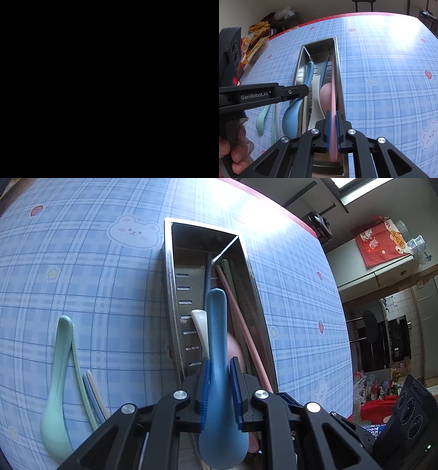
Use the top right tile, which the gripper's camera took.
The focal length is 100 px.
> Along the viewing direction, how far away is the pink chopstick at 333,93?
0.154 meters
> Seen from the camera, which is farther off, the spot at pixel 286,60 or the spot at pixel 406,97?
the spot at pixel 286,60
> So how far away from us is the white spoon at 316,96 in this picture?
0.181 meters
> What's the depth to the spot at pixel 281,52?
0.340 meters
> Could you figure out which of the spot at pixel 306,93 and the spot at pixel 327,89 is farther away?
the spot at pixel 327,89
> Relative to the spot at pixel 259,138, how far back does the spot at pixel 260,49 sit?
0.202 meters
